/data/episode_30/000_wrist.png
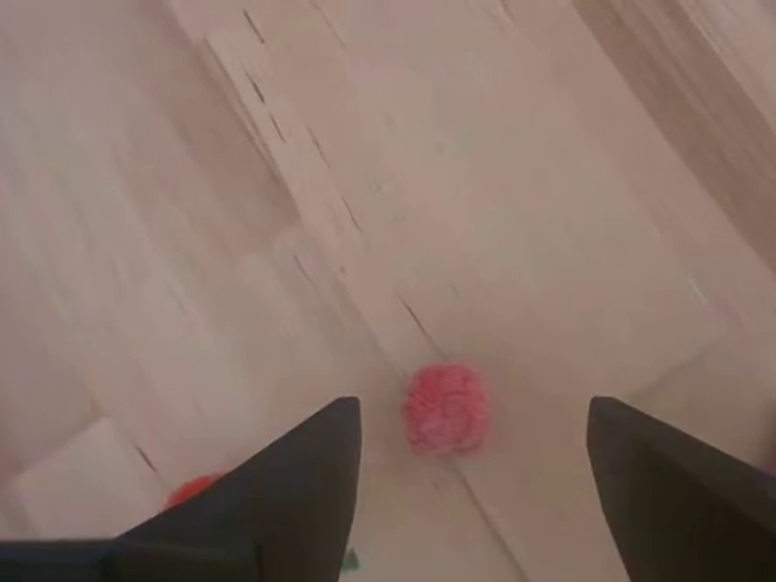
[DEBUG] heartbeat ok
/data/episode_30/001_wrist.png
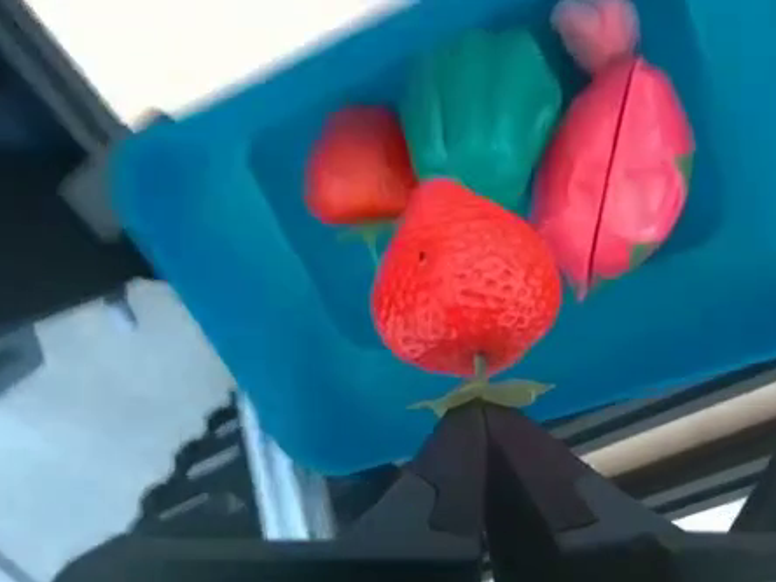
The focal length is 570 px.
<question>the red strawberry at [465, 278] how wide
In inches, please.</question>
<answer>1.4 inches</answer>
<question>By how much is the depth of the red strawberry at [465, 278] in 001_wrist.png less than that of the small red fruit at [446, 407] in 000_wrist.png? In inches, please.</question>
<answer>2.7 inches</answer>
